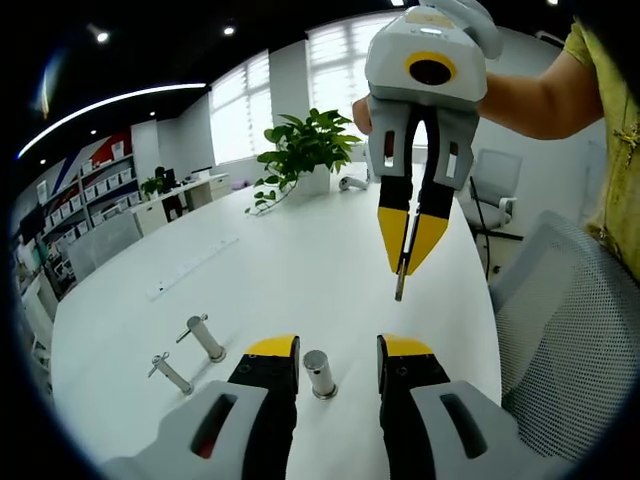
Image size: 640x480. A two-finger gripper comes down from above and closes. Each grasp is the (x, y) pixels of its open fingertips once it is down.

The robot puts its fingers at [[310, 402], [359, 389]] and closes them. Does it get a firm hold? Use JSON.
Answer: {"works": false, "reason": "slips"}

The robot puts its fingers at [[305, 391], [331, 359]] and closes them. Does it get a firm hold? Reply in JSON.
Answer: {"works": true}

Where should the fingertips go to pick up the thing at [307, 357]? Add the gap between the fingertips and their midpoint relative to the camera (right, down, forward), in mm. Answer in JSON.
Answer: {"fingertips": [[297, 381], [342, 369]], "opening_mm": 42, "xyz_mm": [-13, 117, 158]}

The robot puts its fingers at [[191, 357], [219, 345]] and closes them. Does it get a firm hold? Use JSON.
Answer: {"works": false, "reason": "finger_hits_object"}

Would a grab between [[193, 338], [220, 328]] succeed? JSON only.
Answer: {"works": true}

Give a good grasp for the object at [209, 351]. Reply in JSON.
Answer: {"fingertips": [[181, 361], [220, 324]]}

